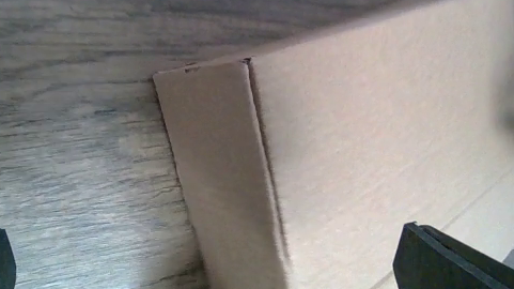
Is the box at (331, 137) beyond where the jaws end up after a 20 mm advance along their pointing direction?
Yep
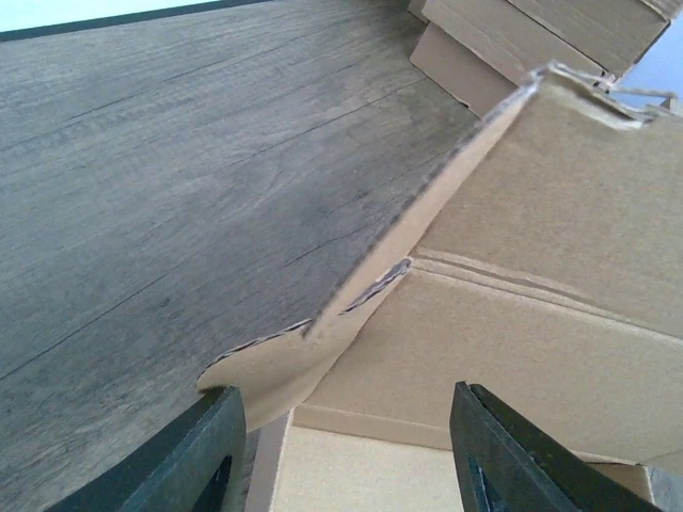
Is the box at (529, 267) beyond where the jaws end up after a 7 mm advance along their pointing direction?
Yep
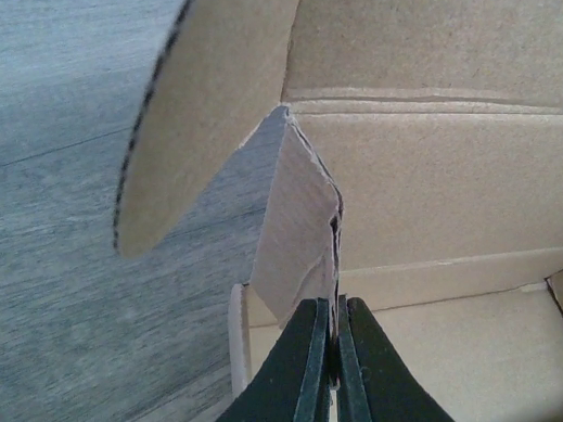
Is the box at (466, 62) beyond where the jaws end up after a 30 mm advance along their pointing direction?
Nope
